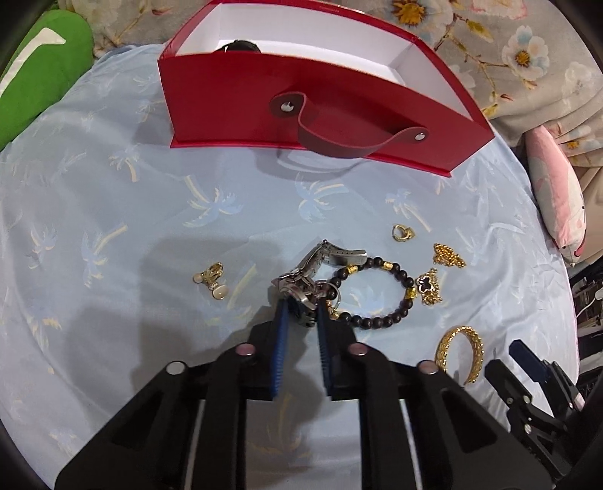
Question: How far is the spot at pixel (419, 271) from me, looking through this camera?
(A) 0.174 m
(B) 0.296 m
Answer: (A) 0.174 m

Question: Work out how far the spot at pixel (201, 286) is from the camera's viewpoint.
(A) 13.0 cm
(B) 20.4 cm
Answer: (A) 13.0 cm

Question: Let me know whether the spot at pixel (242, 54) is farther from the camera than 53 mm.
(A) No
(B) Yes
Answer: (B) Yes

